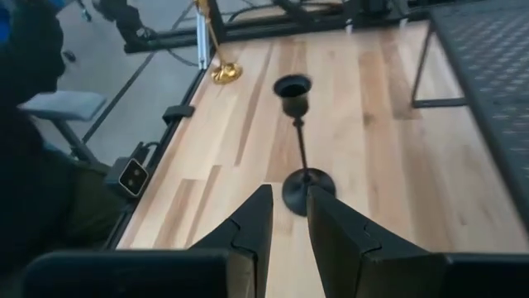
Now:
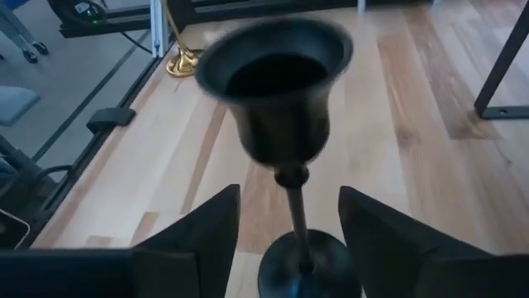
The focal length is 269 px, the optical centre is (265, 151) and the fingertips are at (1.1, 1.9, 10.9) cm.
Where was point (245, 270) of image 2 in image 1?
[274, 190]
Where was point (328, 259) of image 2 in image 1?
[319, 179]
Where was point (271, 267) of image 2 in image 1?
[289, 185]
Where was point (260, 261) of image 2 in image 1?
[282, 186]
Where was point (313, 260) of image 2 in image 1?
[310, 176]
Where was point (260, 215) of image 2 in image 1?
[281, 164]
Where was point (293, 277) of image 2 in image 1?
[301, 185]
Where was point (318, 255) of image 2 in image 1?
[313, 175]
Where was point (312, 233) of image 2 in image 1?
[311, 168]
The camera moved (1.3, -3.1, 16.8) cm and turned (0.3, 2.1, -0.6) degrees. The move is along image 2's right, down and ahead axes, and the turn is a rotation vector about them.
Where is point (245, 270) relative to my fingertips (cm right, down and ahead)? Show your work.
Same point in image 1: (274, 190)
Lens distortion: small
Without the rotation = (274, 190) rotated by (-0.3, -2.1, 0.6) degrees = (264, 191)
Shift in y = 191 - 270 = -79 px
Pixels from centre = 191 - 151 = 40 px
Depth = (focal length * move down - pixels from centre * move ahead) / shift = (269 * (-3.1) - 40 * 16.8) / (-79) = (-833.9 - 672) / (-79) = -1505.9 / (-79) = 19.1 cm
Right of the camera = (x - centre x) * depth / focal length = (245 - 265) * 19.1 / 269 = -1.4 cm
Down from the camera = (y - centre y) * depth / focal length = (270 - 151) * 19.1 / 269 = 8.4 cm
Offset = (right, down, depth) - fingertips = (-1.4, 8.4, 19.1) - (1.1, 1.9, 10.9) = (-2.5, 6.5, 8.2) cm
Would closing now pinch that exact spot? no
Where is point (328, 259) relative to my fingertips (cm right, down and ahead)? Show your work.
Same point in image 1: (319, 179)
Lens distortion: small
Without the rotation = (319, 179) rotated by (-0.3, -2.1, 0.6) degrees = (309, 181)
Shift in y = 181 - 259 = -78 px
Pixels from centre = 181 - 151 = 30 px
Depth = (focal length * move down - pixels from centre * move ahead) / shift = (269 * (-3.1) - 30 * 16.8) / (-78) = (-833.9 - 504) / (-78) = -1337.9 / (-78) = 17.2 cm
Right of the camera = (x - centre x) * depth / focal length = (328 - 265) * 17.2 / 269 = 4.0 cm
Down from the camera = (y - centre y) * depth / focal length = (259 - 151) * 17.2 / 269 = 6.9 cm
Offset = (right, down, depth) - fingertips = (4.0, 6.9, 17.2) - (1.1, 1.9, 10.9) = (2.9, 5.0, 6.3) cm
Would closing now pinch that exact spot? no
